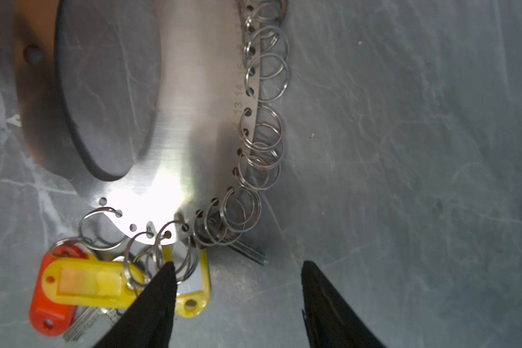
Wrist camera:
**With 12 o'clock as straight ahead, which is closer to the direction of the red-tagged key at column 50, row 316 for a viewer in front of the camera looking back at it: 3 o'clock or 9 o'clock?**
3 o'clock

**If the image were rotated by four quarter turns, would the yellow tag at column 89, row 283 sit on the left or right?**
Left

